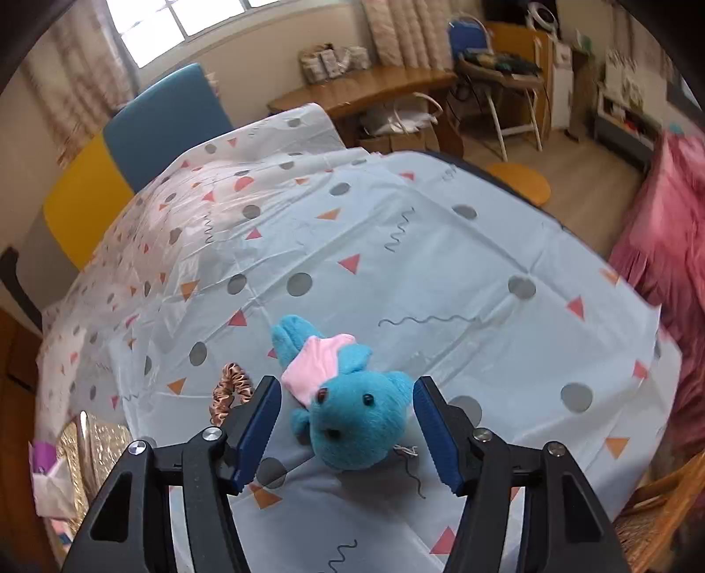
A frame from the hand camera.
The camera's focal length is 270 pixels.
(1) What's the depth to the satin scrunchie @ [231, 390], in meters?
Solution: 0.241 meters
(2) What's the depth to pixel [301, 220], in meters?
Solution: 0.355 meters
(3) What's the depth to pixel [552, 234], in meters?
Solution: 0.238 meters
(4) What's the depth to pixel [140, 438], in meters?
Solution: 0.240 meters
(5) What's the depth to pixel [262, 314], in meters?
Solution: 0.290 meters
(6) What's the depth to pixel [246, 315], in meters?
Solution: 0.297 meters
